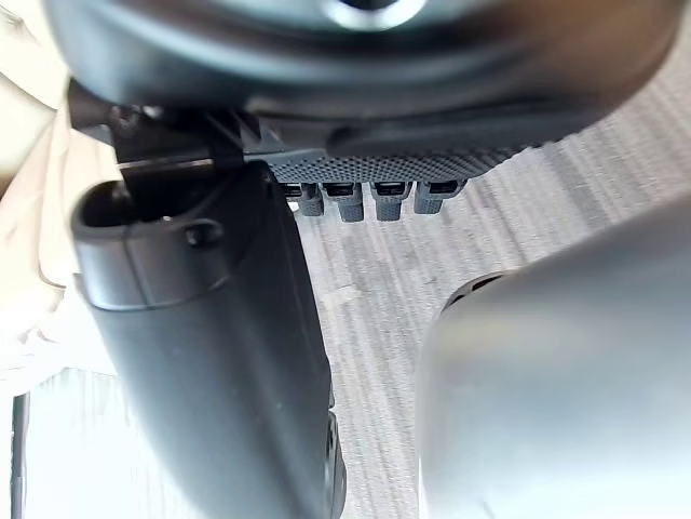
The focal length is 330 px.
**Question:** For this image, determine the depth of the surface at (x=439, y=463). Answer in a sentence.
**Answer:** The range from the camera to the surface at (x=439, y=463) is 0.142 m.

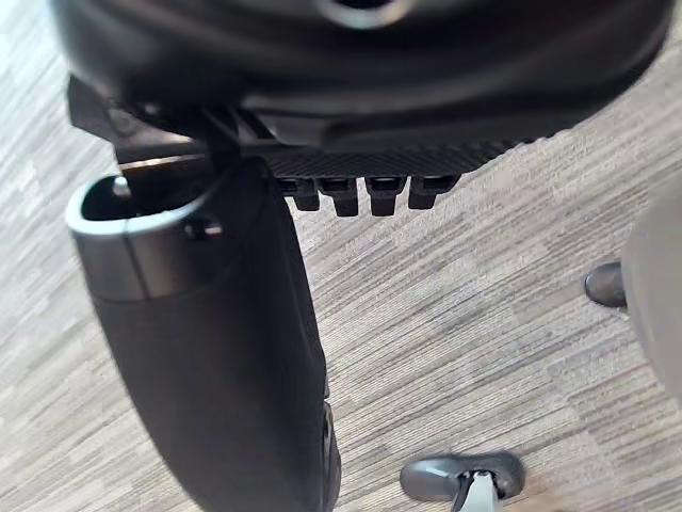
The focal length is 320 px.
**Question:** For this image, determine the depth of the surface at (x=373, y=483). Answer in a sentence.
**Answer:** The range from the camera to the surface at (x=373, y=483) is 0.581 m.

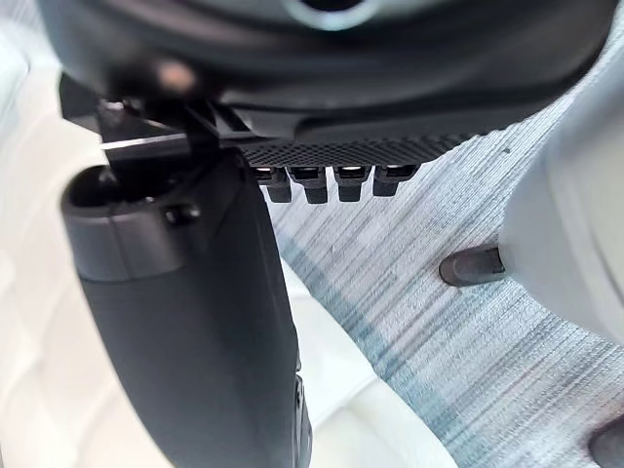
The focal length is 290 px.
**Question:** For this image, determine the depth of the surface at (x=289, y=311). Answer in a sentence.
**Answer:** The range from the camera to the surface at (x=289, y=311) is 0.076 m.

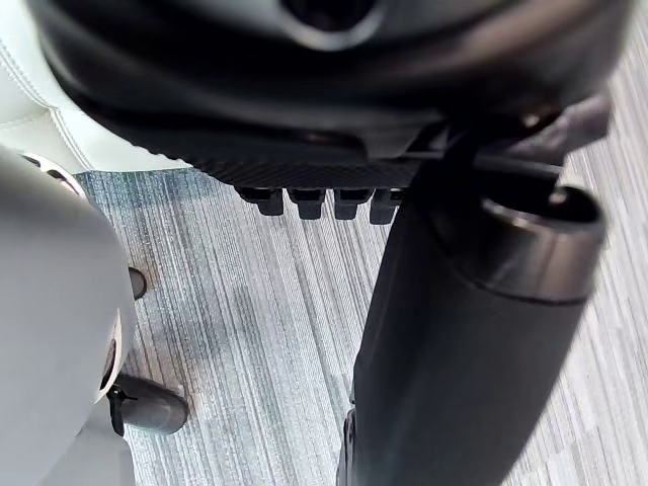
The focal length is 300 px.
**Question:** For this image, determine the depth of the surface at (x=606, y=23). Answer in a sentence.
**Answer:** The range from the camera to the surface at (x=606, y=23) is 0.044 m.

